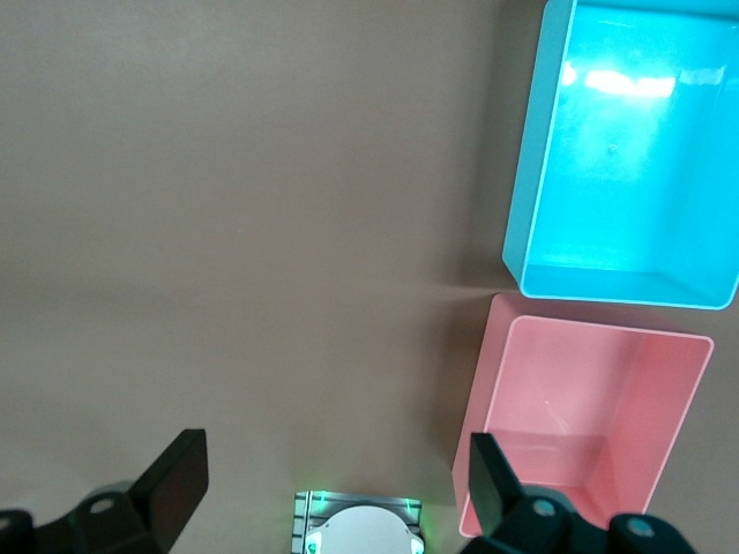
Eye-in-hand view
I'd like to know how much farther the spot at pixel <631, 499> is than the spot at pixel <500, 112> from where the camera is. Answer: 3.0 inches.
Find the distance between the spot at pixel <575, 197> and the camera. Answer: 20.9 inches.
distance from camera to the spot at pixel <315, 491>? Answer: 25.4 inches.
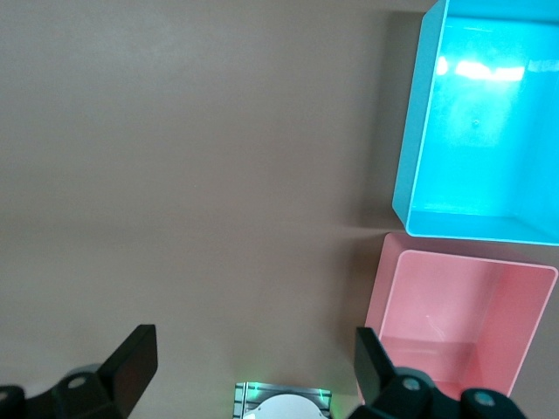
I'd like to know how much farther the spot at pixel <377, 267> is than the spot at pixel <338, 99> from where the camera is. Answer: 3.1 inches.
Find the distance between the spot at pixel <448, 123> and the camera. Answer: 20.2 inches.
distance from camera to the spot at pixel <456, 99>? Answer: 19.8 inches.
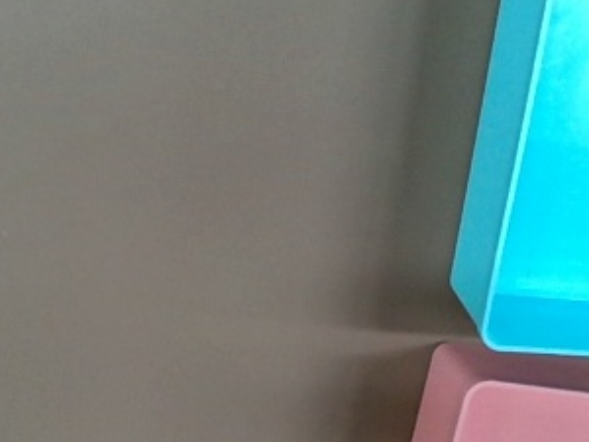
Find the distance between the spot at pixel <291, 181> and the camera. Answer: 20.9 inches.
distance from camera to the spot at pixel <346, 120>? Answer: 20.8 inches.
